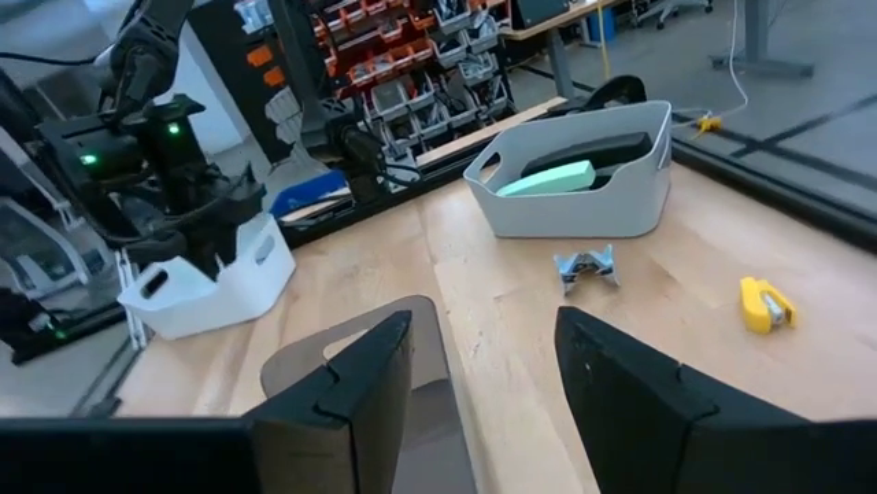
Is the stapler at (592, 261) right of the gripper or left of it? right
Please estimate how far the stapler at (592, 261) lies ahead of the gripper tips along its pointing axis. approximately 0.265 meters
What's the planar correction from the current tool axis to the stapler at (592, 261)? right by 0.122 meters; down by 0.089 meters
